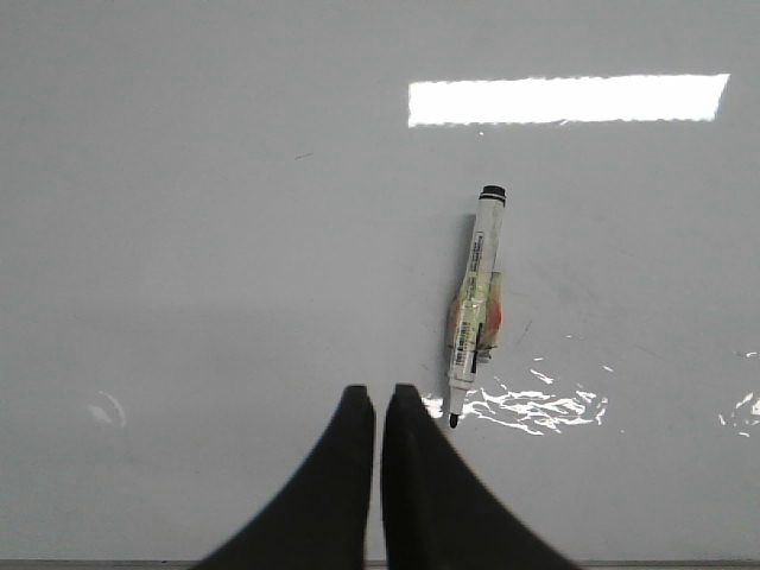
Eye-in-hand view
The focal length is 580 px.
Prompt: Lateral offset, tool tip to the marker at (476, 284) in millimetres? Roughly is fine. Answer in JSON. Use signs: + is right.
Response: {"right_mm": 56}

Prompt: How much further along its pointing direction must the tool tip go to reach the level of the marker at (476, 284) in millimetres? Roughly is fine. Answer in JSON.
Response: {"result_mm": 201}

